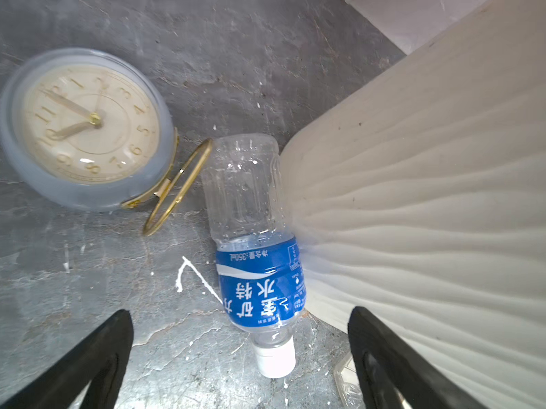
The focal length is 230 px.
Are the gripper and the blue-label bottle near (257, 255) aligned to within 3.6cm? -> Yes
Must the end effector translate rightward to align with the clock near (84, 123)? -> No
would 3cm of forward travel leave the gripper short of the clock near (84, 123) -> Yes
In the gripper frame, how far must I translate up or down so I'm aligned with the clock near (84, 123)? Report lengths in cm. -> Around 6cm up, I think.
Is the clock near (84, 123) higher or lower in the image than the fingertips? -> The clock near (84, 123) is higher in the image.
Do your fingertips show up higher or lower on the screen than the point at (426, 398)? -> The fingertips are higher in the 2D image.
